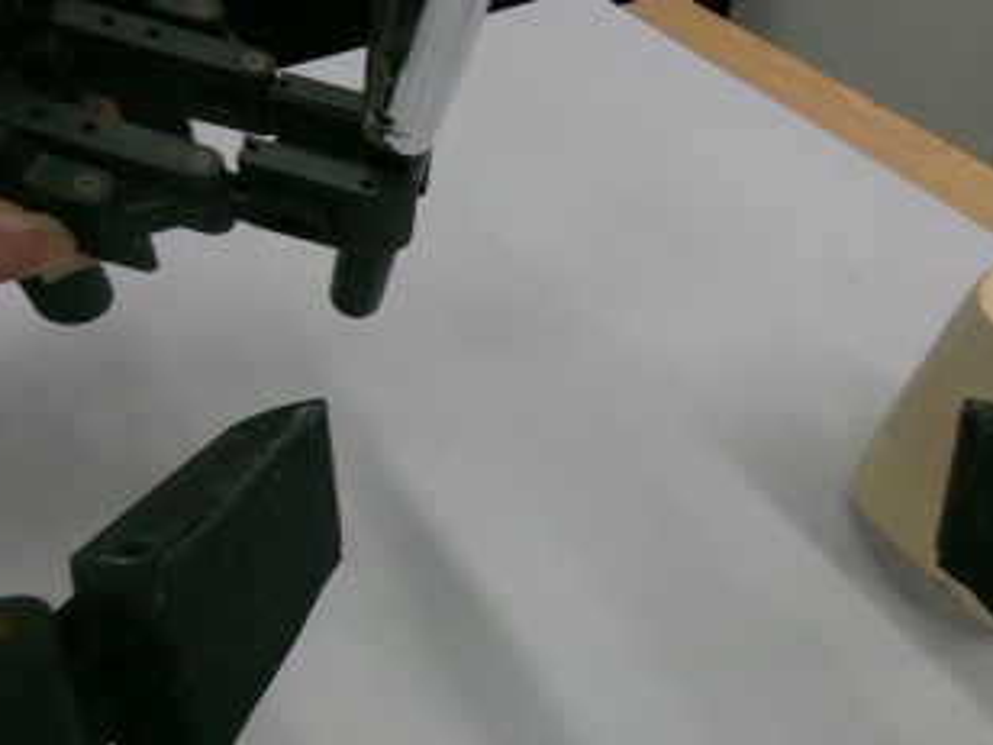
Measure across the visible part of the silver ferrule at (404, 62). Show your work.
Physical size ≈ 1.8 cm
Edge pixels: (369, 49), (456, 83)
Apparent size = √((456 − 369)² + (83 − 49)²) = 93 px
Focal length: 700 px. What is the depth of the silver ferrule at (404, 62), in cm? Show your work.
Distance from the camera = focal length × physical size / apparent size = 700 × 1.8 / 93 = 13.5 cm
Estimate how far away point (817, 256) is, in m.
0.370
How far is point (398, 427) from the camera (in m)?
0.288
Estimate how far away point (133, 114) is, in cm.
18.1
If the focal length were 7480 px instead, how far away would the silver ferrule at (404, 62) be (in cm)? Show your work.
Distance from the camera = focal length × physical size / apparent size = 7480 × 1.8 / 93 = 144.8 cm
